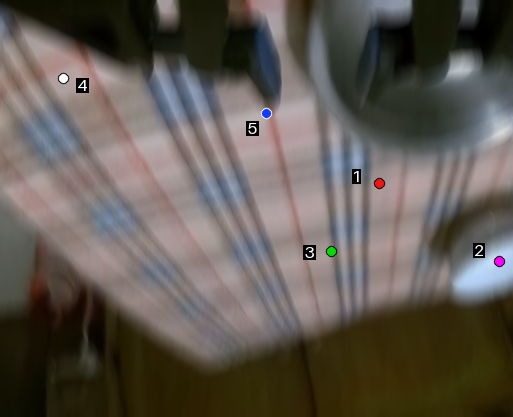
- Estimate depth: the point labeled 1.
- Roughly 326 millimetres.
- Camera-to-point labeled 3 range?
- Roughly 407 millimetres.
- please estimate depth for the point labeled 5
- Roughly 253 millimetres.
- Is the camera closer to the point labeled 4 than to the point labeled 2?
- Yes.
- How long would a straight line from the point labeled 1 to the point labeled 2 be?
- Roughly 200 millimetres.
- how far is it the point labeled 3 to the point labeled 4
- Roughly 298 millimetres.
